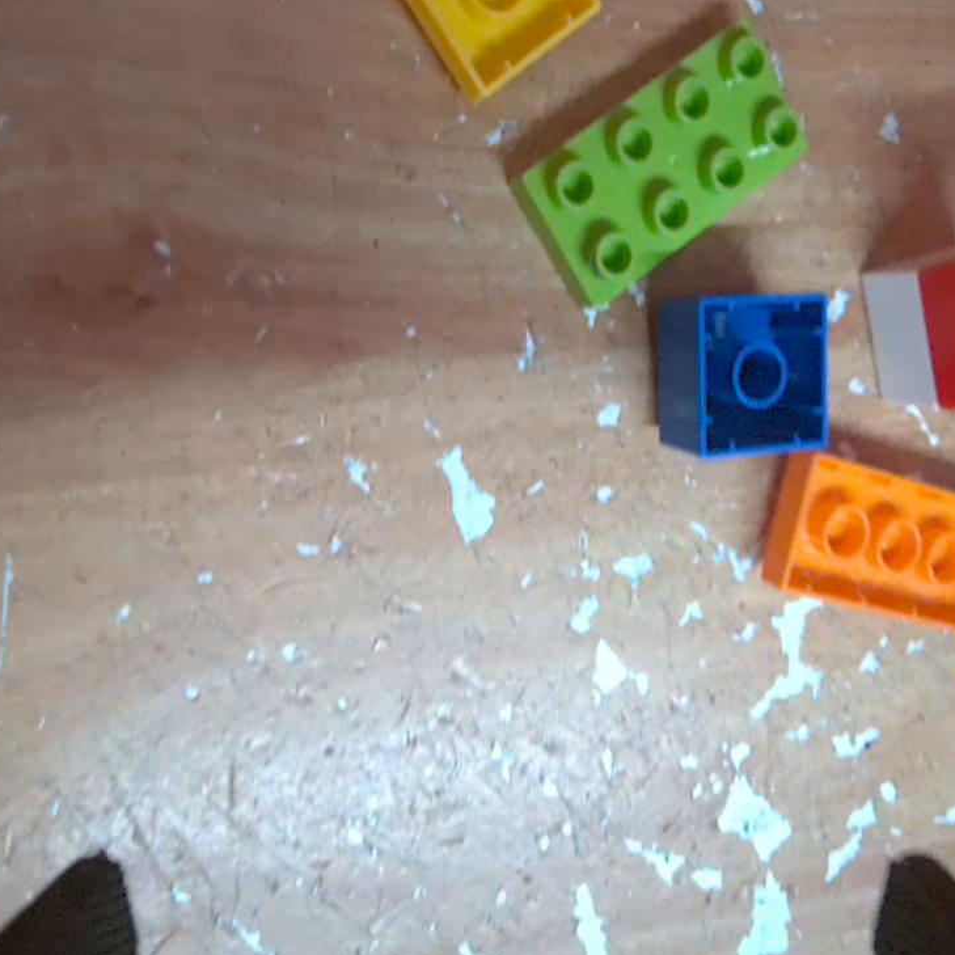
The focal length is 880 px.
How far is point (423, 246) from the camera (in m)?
0.188
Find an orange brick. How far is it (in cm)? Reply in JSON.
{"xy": [882, 544], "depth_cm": 22.1}
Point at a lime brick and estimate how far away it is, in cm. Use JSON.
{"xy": [708, 135], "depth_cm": 19.5}
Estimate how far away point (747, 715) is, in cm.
22.1
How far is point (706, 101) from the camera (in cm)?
19.0
